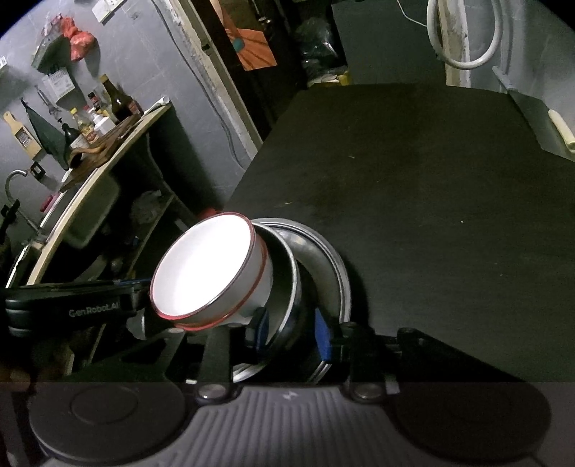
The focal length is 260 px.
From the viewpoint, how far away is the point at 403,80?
2.920 feet

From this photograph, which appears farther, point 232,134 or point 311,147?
point 232,134

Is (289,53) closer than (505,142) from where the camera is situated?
No

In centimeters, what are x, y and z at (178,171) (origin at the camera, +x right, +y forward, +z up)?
(-54.0, 117.2, 36.2)

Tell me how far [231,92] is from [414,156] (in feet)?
2.52

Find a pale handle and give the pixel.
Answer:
[561, 129]

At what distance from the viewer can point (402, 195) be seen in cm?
25.2

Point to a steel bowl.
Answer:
(284,273)

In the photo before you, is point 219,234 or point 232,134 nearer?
point 219,234

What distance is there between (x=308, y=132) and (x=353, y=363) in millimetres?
363

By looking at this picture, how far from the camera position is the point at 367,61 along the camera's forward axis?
34.71 inches

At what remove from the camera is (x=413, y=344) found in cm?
7.5

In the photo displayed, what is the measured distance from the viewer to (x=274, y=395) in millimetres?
53

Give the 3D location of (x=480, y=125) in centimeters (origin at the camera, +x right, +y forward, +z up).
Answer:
(26.7, 27.4, 17.0)

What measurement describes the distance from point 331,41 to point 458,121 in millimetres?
1483

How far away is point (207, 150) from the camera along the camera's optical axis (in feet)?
3.39

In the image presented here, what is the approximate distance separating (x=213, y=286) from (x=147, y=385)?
88 millimetres

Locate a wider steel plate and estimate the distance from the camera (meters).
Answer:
[334,273], 0.178 meters

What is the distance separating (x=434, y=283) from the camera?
0.629 ft

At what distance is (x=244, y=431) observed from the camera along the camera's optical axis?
0.04 m
